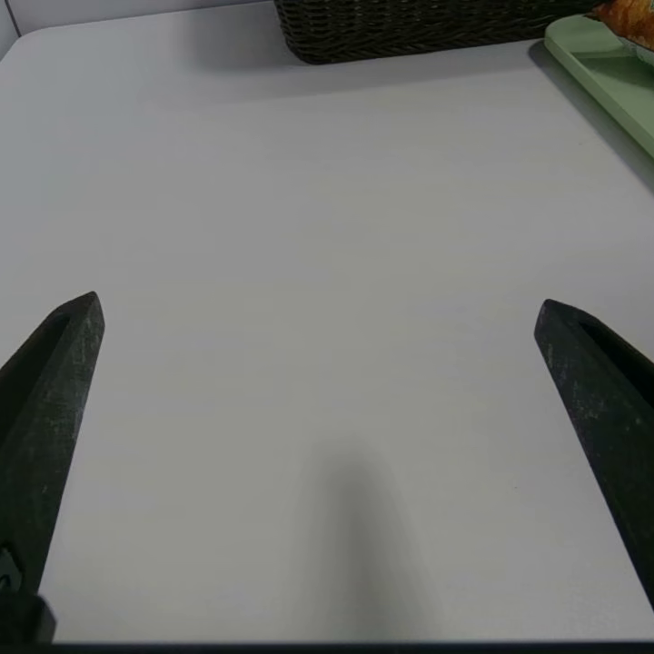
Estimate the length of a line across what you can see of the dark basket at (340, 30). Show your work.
Physical span: about 19.2 cm
Opposite edges: (282, 31), (543, 31)
Apparent span = 543 - 282 = 261 px
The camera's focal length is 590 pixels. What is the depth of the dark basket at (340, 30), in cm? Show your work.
Distance from the camera = focal length * physical span / apparent span = 590 * 19.2 / 261 = 43.4 cm
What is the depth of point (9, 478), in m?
0.077
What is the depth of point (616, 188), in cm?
29.2
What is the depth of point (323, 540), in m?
0.182
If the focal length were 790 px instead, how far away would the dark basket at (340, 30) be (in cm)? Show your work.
Distance from the camera = focal length * physical span / apparent span = 790 * 19.2 / 261 = 58.1 cm
